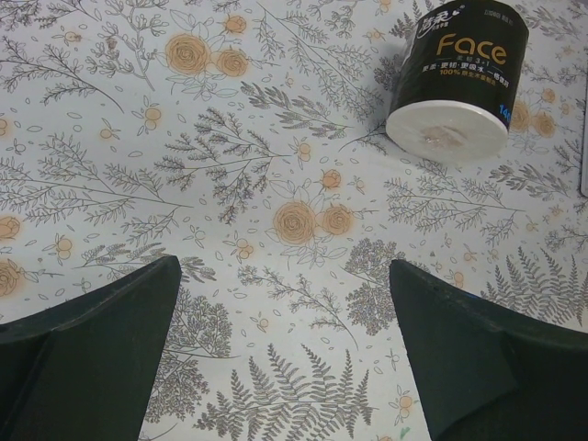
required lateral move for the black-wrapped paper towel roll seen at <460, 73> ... Right.
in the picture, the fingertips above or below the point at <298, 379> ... Above.
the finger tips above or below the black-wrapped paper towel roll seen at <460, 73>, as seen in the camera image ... Below.
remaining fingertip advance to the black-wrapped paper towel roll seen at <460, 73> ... 18.7cm.
